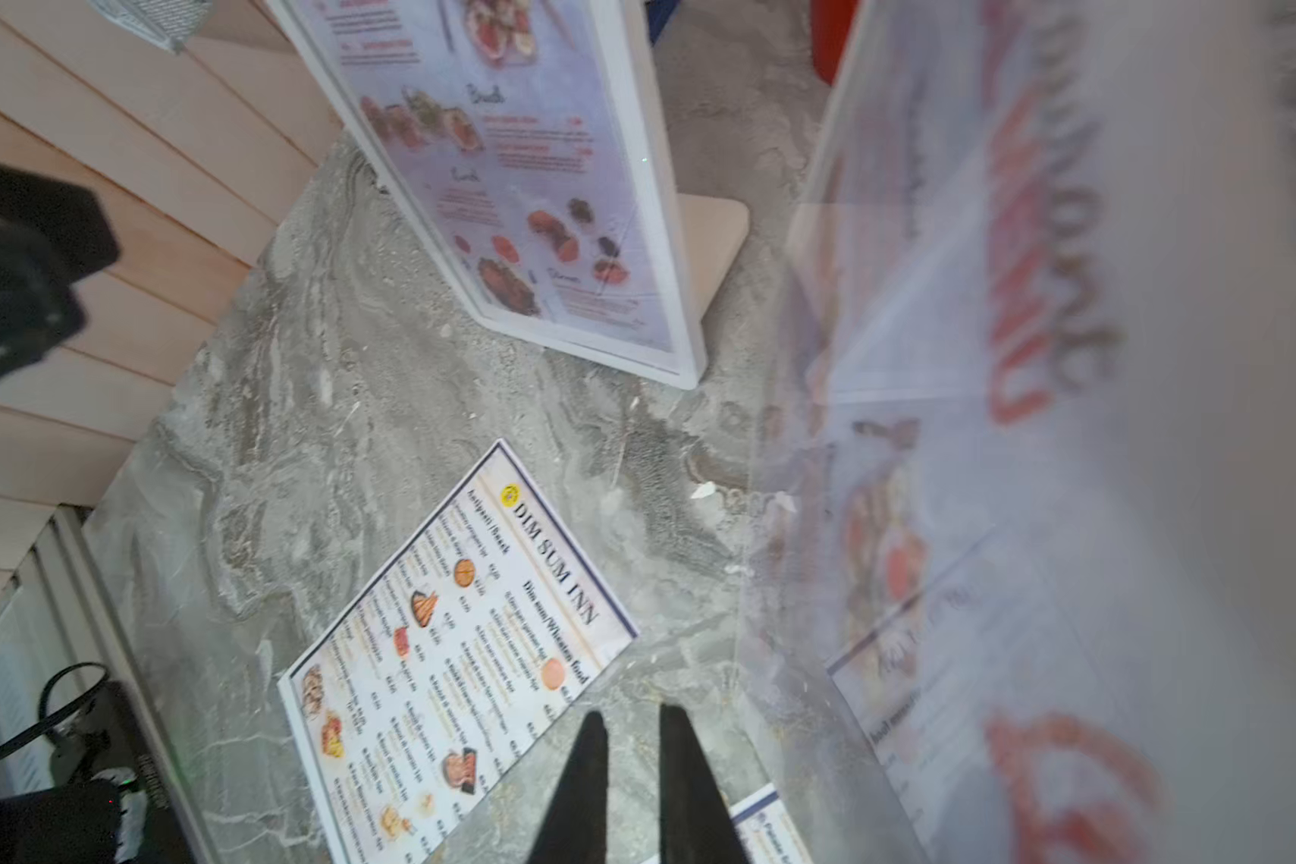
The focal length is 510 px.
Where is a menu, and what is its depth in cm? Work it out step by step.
Pixel: (487, 623)
Edge pixels: (317, 804), (570, 535)
Size in the image = sqrt((570 - 317)^2 + (804 - 535)^2) = 369 px
True size: about 21.1 cm
Depth = focal length * true size / size in the image = 510 * 21.1 / 369 = 29.2 cm
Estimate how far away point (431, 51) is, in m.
0.18
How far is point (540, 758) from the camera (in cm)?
25.6
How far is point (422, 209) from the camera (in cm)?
27.0
